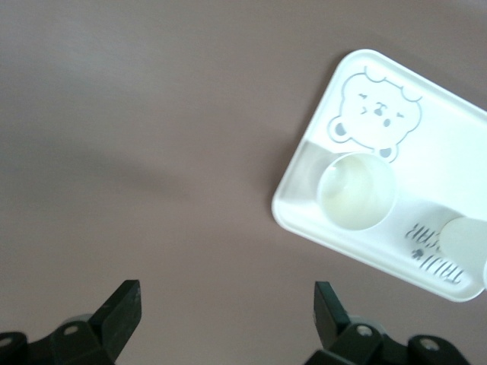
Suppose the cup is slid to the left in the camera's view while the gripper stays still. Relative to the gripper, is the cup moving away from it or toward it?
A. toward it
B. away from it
A
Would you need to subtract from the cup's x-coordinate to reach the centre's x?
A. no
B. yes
B
